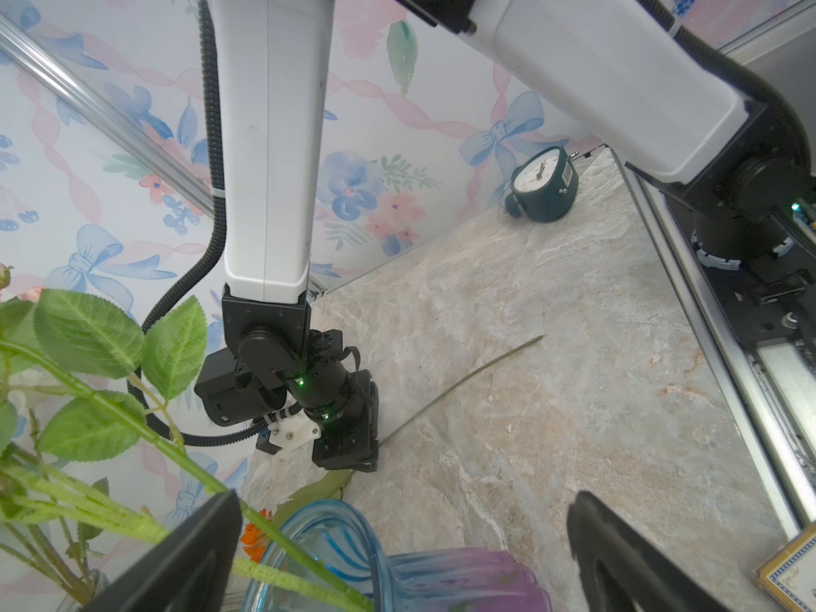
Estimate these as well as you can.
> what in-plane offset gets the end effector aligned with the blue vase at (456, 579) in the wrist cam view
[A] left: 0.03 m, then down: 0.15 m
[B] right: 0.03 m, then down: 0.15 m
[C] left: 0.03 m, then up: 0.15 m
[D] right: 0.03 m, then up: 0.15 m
B
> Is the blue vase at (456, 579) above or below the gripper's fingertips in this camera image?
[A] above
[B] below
B
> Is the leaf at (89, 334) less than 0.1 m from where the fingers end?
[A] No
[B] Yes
A
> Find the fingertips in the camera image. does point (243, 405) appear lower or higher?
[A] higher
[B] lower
A
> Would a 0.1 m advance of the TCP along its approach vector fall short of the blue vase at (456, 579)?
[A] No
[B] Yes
A
